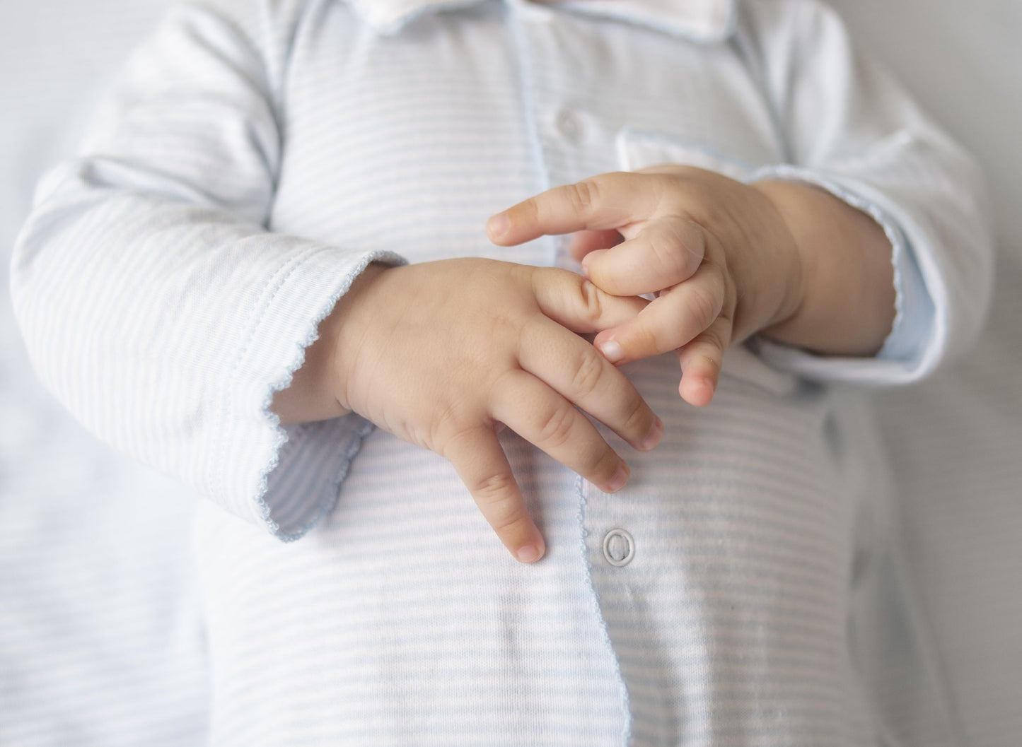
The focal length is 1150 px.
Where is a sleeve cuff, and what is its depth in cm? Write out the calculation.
Position in the image: (269, 367)
Opposite edges: (271, 533), (314, 246)
Size in the image = sqrt((314 - 271)**2 + (533 - 246)**2) = 290 px
Real size ~ 7.8 cm
Depth = focal length * real size / size in the image = 1150 * 7.8 / 290 = 30.9 cm
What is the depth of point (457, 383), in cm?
30.5
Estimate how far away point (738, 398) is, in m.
0.347
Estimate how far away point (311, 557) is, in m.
0.331
